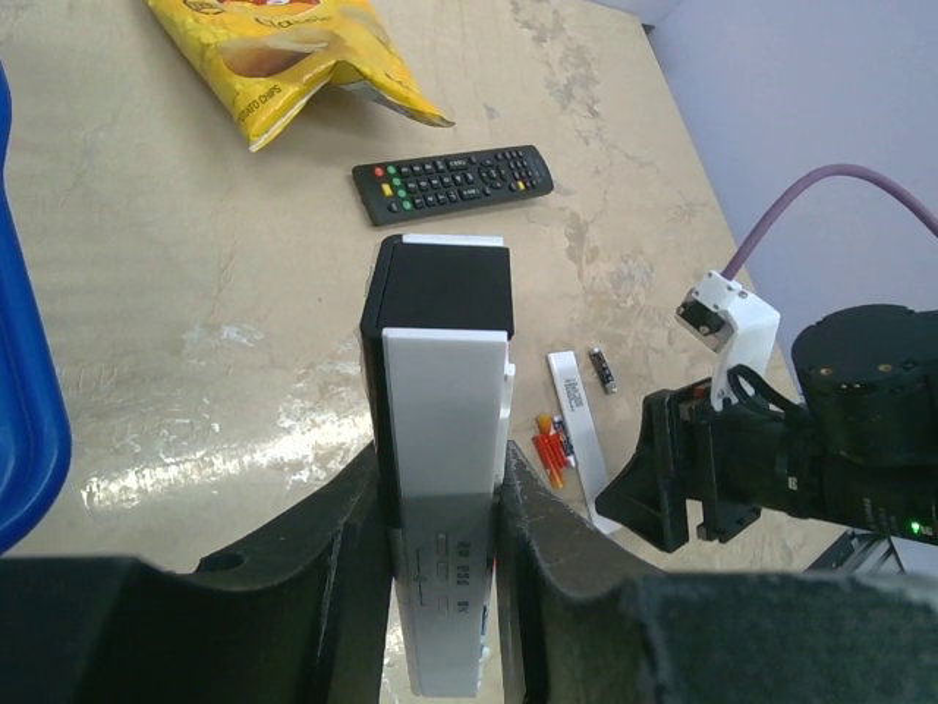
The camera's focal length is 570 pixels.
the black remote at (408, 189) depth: 43cm
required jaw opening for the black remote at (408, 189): 5cm
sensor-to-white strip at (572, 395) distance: 47cm
